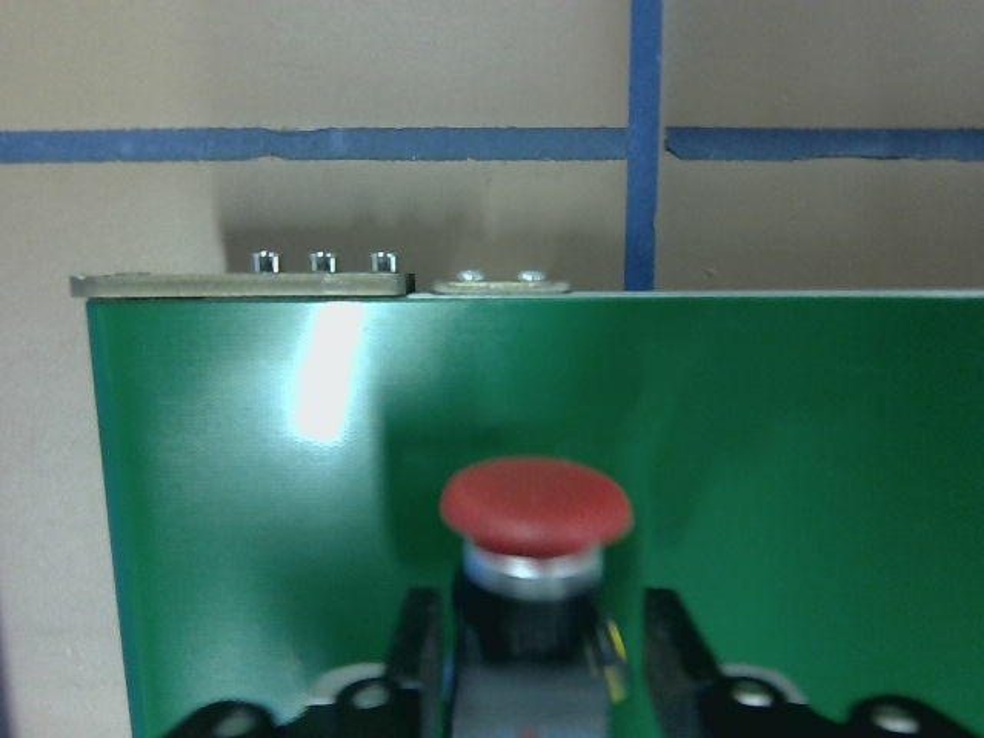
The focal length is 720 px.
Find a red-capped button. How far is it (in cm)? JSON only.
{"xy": [528, 506], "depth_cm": 14.7}
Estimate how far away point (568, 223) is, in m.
0.232
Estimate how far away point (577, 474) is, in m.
0.158
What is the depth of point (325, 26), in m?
0.222
